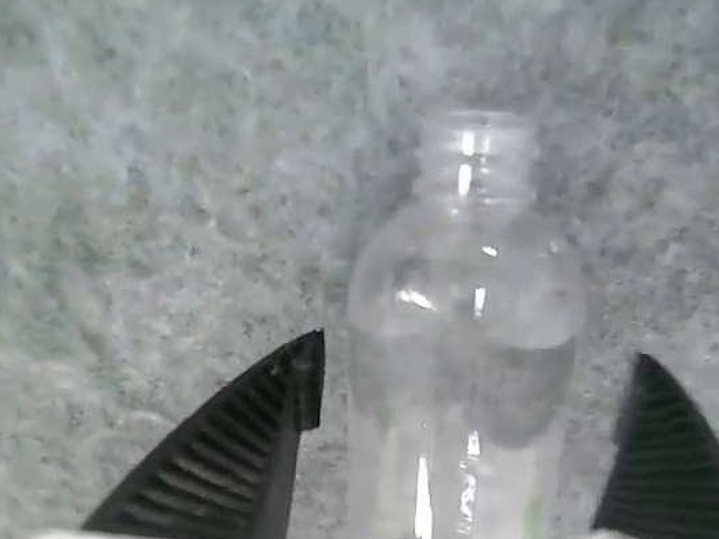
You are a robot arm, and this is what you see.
<question>Estimate how far from the lens pixel 199,289 is. Tell me briefly.</question>
<answer>137 mm from the camera.</answer>
<question>how far behind pixel 353,50, depth-wise, is pixel 381,465? Answer in a sentence.</question>
<answer>The gap is 28 mm.</answer>
<question>what is distance of pixel 206,508 to the camera
Tell me briefly.</question>
<answer>About 85 mm.</answer>
